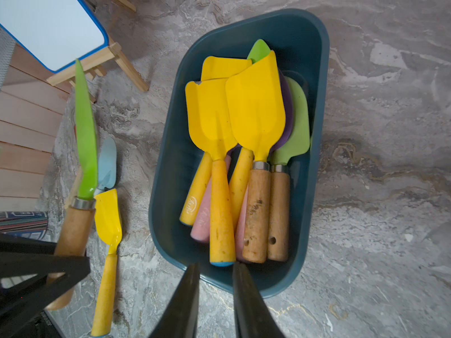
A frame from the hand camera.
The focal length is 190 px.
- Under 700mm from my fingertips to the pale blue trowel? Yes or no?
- Yes
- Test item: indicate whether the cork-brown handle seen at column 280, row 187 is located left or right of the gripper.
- Right
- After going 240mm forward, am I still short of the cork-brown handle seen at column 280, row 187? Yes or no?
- No
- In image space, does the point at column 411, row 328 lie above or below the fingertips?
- Below
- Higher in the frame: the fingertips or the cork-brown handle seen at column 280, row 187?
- The cork-brown handle seen at column 280, row 187
